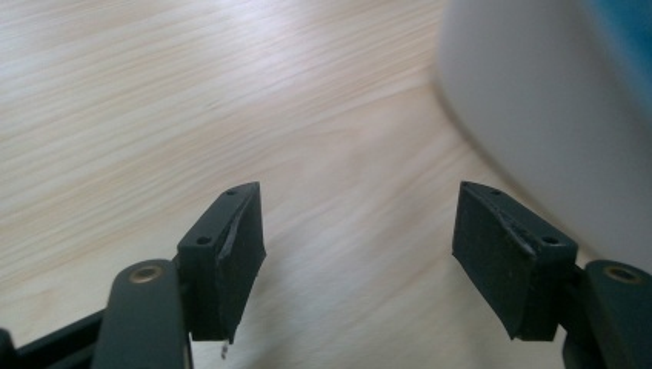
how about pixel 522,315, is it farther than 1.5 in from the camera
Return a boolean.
True
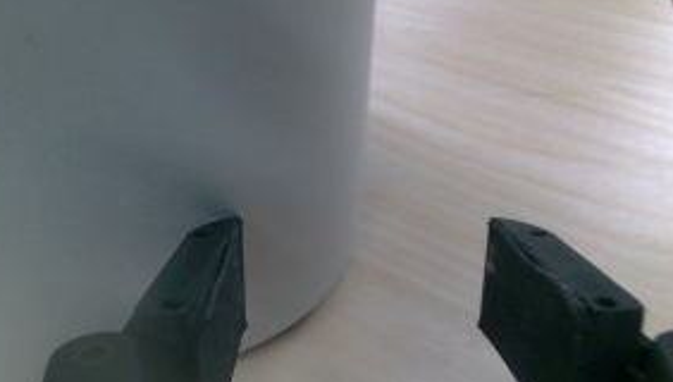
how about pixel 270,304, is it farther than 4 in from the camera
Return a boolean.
True
